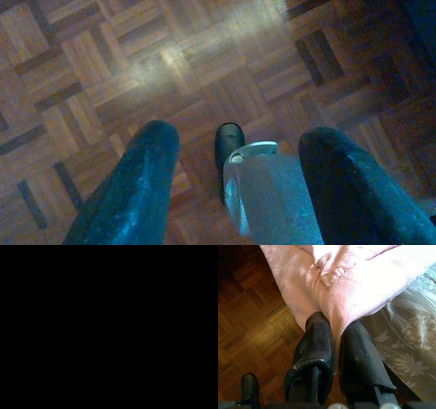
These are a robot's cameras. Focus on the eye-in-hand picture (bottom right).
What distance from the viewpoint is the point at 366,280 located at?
0.079 m

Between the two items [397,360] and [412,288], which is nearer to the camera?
[412,288]

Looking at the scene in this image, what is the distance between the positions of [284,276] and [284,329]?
57.2 centimetres

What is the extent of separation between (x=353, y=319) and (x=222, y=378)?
783 mm

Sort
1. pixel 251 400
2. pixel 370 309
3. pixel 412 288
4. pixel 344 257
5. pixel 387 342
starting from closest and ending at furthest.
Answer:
1. pixel 370 309
2. pixel 344 257
3. pixel 412 288
4. pixel 387 342
5. pixel 251 400

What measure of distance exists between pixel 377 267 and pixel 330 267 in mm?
32

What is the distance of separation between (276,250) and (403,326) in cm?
23.1

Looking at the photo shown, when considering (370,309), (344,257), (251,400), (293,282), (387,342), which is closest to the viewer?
(370,309)

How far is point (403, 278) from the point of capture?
88 millimetres

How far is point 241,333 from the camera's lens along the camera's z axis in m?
0.671

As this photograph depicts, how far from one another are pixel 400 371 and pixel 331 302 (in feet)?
1.104

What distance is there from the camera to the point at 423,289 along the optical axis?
0.221 meters

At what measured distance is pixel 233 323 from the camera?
67.9cm

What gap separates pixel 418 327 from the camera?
226 millimetres

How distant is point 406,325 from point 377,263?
18.0 cm

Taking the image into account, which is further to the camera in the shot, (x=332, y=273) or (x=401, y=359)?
(x=401, y=359)

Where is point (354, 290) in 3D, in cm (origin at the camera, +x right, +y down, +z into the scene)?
(1.4, -1.8, 7.3)

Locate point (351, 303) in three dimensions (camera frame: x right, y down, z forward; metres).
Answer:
(0.012, -0.010, 0.068)

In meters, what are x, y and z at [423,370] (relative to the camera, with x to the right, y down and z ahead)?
(0.199, 0.095, 0.281)

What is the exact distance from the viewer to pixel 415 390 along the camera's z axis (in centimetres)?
33.4

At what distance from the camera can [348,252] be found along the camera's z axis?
94mm

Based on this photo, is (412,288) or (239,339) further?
(239,339)

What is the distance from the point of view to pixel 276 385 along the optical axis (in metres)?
0.625
